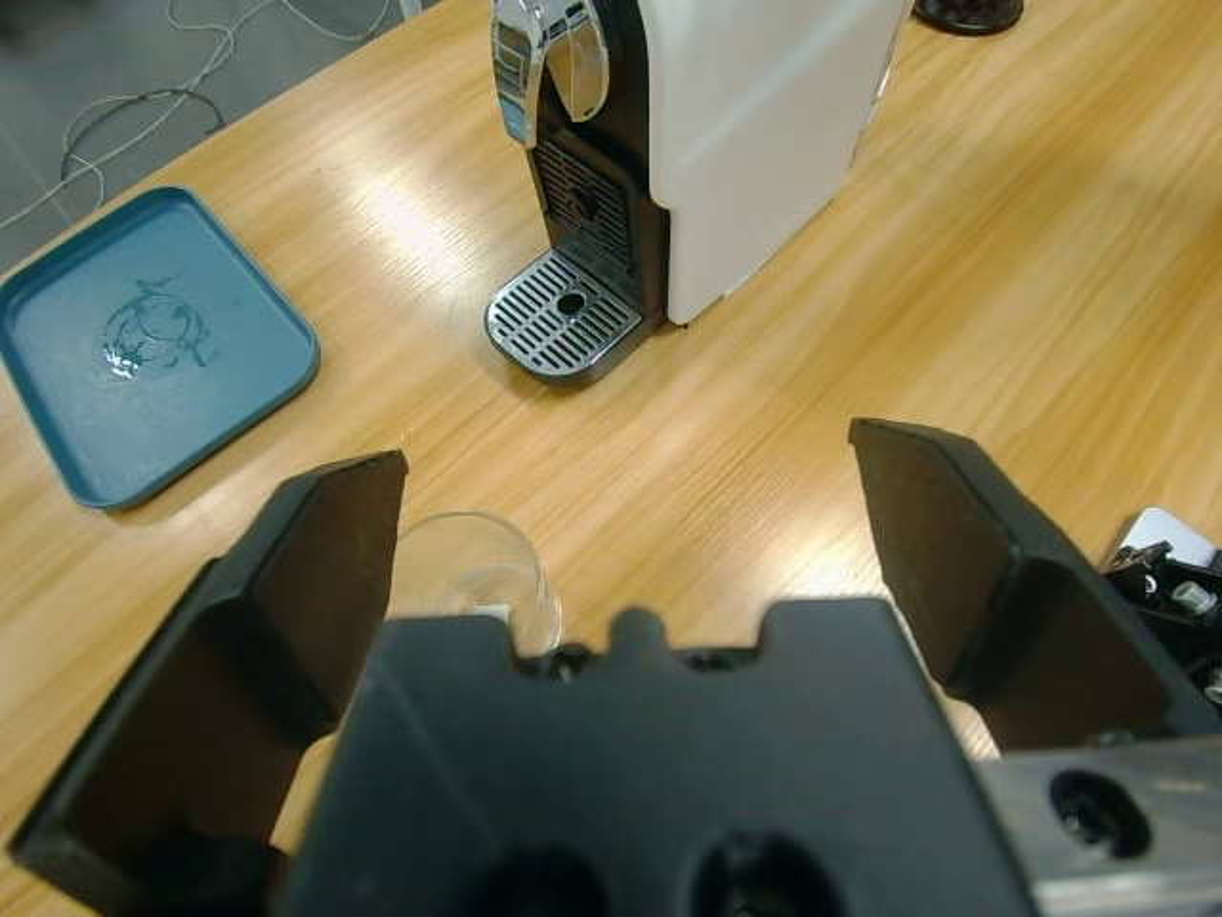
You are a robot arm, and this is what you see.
**Question:** which is deeper the white coffee machine or the blue tray seen at [149, 342]
Reply in plain English.
**Answer:** Looking at the white coffee machine and the blue tray seen at [149, 342], the one further back is the blue tray.

**Question:** 10 centimetres wide hole, the drip tray seen at [554, 319] pass or not
**Answer:** Yes

